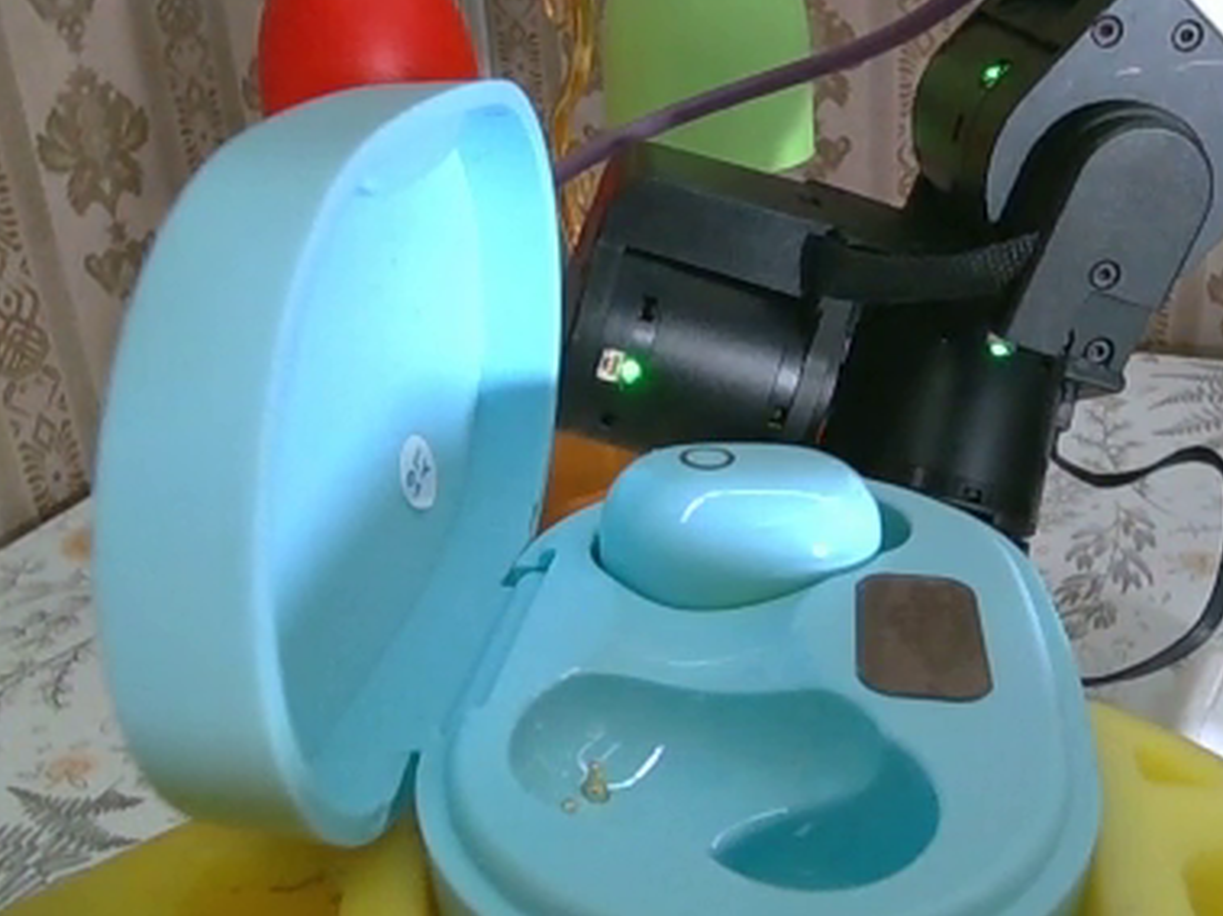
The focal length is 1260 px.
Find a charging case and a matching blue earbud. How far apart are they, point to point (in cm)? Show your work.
Charging case: pixel (769, 798), depth ~ 7.3 cm
Matching blue earbud: pixel (730, 517), depth ~ 8.8 cm
Difference in the image plane ~ 1.4 cm
Depth difference = 8.8 - 7.3 = 1.5 cm
Distance = sqrt(difference in the image plane**2 + depth difference**2) = sqrt(1.4**2 + 1.5**2) = 2.1 cm
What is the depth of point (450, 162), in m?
0.092
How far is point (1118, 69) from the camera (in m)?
0.259
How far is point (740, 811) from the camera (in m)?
0.072
